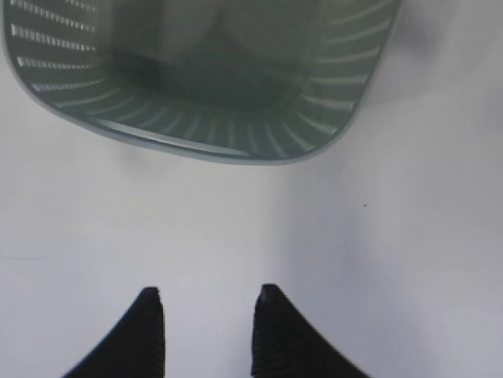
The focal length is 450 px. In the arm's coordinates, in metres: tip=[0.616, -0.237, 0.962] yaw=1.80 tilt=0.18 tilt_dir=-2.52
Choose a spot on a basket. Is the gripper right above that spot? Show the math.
Basket: at (189, 128)
Where the gripper would land: (219, 178)
Offset right in the image ≈ -0.015 m
Offset up in the image ≈ 0.033 m
Image right, in the arm's axes = (cos(yaw), sin(yaw)) = (cos(1.80), sin(1.80)) = (-0.227, 0.974)
Image up, in the arm's axes = (-sin(yaw), cos(yaw)) = (-0.974, -0.227)
Move = offset right × image right + offset up × image up = -0.015 × (-0.227, 0.974) + 0.033 × (-0.974, -0.227) = (-0.029, -0.022) m
New position = tip + move = (0.616, -0.237) + (-0.029, -0.022) = (0.587, -0.259) m
Length of the move = √((-0.029)² + (-0.022)²) = 0.036 m
Lined up (within 0.02 m)? 0.036 ≥ 0.02, so no
